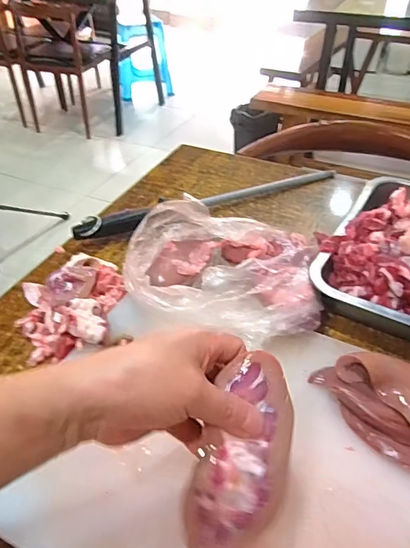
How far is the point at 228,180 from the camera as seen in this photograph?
0.757m

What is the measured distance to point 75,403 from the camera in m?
0.256

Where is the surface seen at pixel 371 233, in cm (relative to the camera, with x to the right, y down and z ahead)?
(19.8, -4.8, 54.9)

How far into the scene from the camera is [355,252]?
1.693 ft

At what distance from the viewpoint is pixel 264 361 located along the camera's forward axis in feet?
1.047

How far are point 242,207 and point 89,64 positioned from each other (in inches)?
89.31

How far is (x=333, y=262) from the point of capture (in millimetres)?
529

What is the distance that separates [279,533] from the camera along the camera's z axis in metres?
0.332

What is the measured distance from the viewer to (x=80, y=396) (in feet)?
0.840

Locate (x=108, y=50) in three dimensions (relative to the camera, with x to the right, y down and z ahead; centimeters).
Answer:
(-55.4, -128.1, 261.3)

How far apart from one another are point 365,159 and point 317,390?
2.140 metres

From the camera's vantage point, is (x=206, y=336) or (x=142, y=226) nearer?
(x=206, y=336)

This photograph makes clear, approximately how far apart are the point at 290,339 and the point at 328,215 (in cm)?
26.7

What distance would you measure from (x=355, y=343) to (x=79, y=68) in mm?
2359

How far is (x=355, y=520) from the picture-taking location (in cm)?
34.3

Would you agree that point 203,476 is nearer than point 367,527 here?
Yes

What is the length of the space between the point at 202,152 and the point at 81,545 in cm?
65.3

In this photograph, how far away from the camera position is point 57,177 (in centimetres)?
237.8

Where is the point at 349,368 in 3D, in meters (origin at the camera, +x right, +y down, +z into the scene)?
(0.131, 0.086, 0.422)

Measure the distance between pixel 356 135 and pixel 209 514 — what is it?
2.582 ft

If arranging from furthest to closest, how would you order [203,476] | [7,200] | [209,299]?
[7,200]
[209,299]
[203,476]

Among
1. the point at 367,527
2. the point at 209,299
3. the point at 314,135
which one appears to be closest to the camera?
the point at 367,527

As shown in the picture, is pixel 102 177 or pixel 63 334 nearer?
pixel 63 334
